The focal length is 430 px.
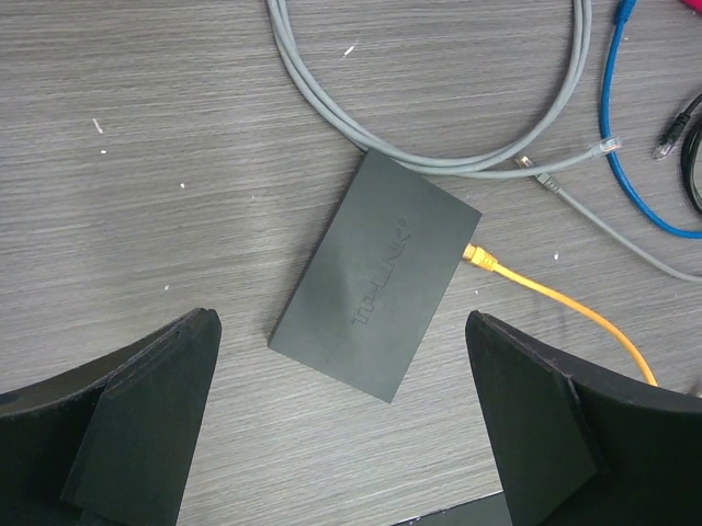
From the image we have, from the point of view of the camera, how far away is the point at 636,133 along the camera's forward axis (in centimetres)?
38.3

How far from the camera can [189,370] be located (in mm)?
121

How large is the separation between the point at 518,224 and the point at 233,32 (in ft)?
0.873

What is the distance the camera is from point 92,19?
0.286 metres

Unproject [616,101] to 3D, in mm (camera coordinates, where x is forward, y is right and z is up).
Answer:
(378, 235, 146)

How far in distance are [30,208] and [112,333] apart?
9.8 centimetres

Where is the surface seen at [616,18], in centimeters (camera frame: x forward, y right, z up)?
(37.2, 23.1, 21.6)

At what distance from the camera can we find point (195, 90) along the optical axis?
30.2cm

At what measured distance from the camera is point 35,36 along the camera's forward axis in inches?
10.99

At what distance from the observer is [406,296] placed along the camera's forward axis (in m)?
0.313

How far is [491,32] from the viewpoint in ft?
1.149

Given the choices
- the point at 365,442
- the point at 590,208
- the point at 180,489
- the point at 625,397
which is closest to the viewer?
the point at 625,397

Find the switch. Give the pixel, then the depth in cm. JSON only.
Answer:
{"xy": [378, 275], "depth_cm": 30.8}

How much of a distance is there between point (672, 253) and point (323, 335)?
337 millimetres

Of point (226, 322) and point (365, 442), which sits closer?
point (226, 322)

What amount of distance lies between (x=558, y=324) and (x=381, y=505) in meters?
0.211

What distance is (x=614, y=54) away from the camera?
14.44 inches

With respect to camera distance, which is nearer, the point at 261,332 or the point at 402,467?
the point at 261,332
